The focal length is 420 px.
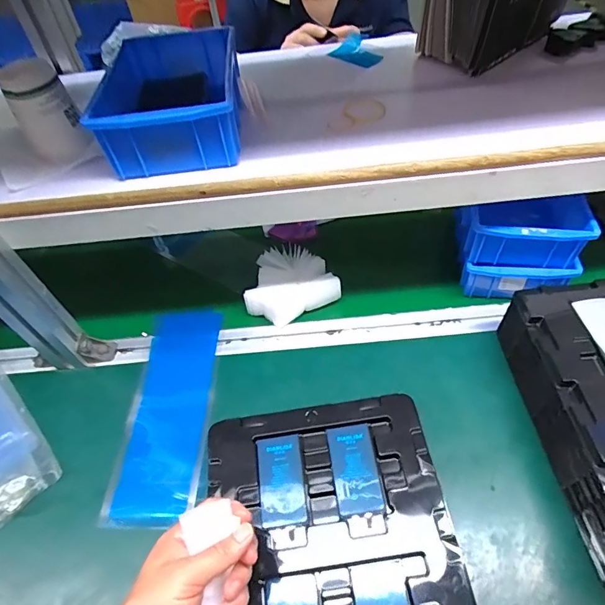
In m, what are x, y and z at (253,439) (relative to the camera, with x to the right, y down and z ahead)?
(-0.051, 0.142, 0.439)

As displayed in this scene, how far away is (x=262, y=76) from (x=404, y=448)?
438 millimetres

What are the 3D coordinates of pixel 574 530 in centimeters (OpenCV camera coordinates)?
(25.5, 21.3, 39.7)

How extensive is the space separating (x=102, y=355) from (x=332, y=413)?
31.4cm

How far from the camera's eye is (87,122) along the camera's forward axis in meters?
0.354

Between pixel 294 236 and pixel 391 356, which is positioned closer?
pixel 391 356

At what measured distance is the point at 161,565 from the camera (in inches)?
11.67

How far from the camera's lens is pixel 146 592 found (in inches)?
10.98

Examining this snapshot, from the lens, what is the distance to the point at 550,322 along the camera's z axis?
440 millimetres

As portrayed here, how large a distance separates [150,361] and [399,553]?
1.186 ft

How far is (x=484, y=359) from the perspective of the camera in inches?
19.20

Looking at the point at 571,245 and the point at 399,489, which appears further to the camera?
the point at 571,245

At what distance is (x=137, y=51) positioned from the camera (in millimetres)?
470

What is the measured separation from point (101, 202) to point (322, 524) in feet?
1.189

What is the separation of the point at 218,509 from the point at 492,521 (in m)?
0.265

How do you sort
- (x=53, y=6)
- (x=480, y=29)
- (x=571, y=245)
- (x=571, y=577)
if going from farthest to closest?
(x=53, y=6)
(x=571, y=245)
(x=480, y=29)
(x=571, y=577)

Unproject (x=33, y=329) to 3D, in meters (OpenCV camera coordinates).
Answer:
(-0.319, 0.032, 0.503)

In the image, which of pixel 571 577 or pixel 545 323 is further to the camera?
pixel 545 323

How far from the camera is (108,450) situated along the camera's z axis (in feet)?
1.547

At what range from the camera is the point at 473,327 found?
55.3 centimetres

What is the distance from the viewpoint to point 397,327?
0.562 m

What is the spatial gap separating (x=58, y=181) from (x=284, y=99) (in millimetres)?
259

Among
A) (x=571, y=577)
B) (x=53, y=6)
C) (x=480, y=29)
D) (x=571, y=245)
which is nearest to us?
(x=571, y=577)
